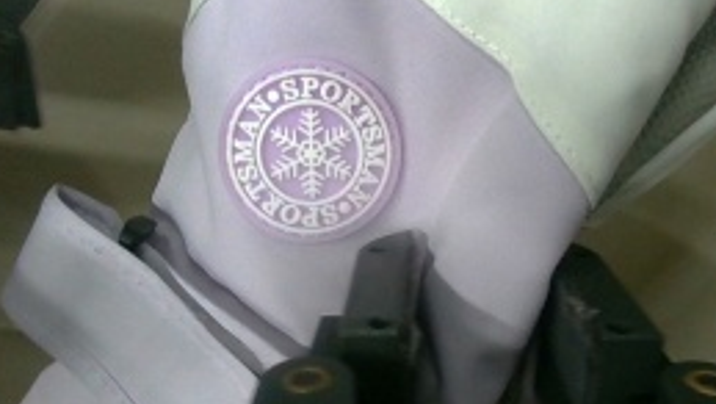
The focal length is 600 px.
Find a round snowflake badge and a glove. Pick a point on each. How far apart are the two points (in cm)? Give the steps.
Round snowflake badge: pixel (308, 148), depth ≈ 8.8 cm
Glove: pixel (382, 40), depth ≈ 8.5 cm
Gap across the image ≈ 1.9 cm
Depth gap = 8.8 - 8.5 = 0.3 cm
Distance = sqrt(gap across the image^2 + depth gap^2) = sqrt(1.9^2 + 0.3^2) = 1.9 cm
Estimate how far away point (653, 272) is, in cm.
15.5
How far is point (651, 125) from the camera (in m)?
0.089
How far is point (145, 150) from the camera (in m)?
0.191
